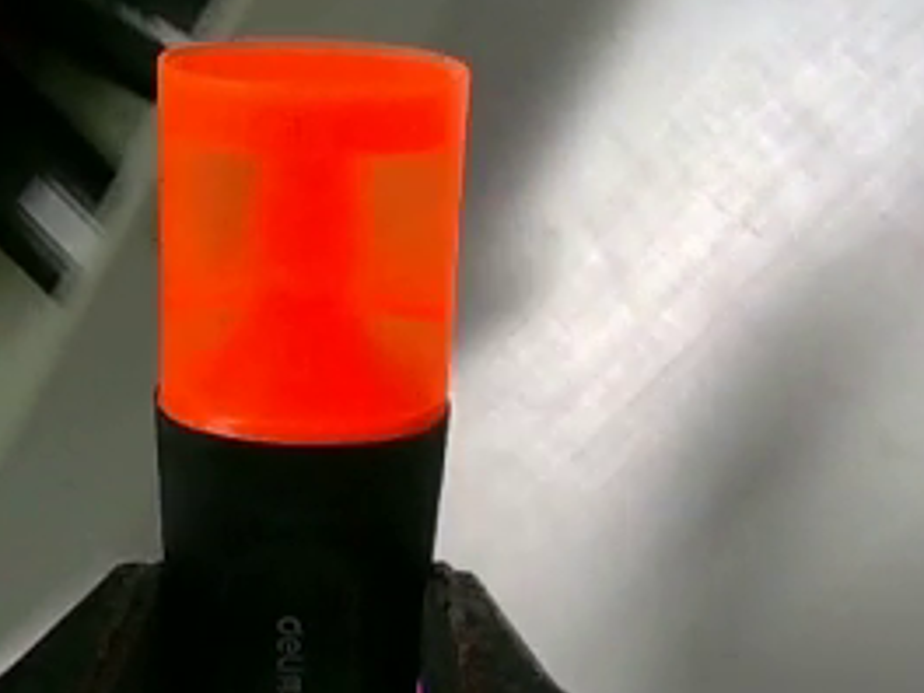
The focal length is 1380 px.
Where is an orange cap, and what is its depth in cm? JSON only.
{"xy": [309, 155], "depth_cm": 11.2}
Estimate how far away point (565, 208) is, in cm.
25.8
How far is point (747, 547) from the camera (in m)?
0.248
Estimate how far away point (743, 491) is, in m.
0.247
